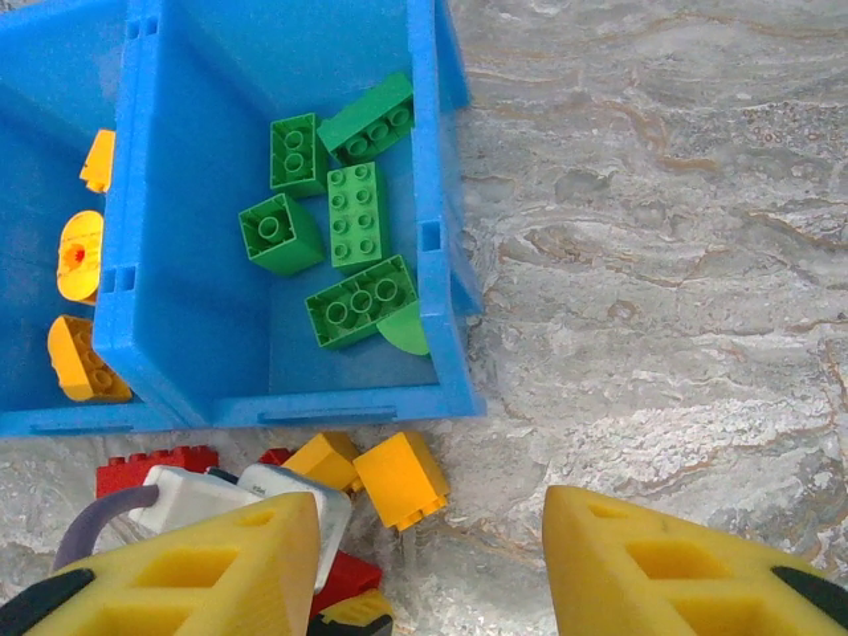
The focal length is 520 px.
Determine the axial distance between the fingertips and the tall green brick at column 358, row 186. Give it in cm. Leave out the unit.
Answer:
24.9
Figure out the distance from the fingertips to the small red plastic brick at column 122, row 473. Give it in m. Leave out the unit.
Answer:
0.287
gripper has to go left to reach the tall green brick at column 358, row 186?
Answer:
yes
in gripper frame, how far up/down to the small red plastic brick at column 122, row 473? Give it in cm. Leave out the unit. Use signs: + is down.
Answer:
14.3
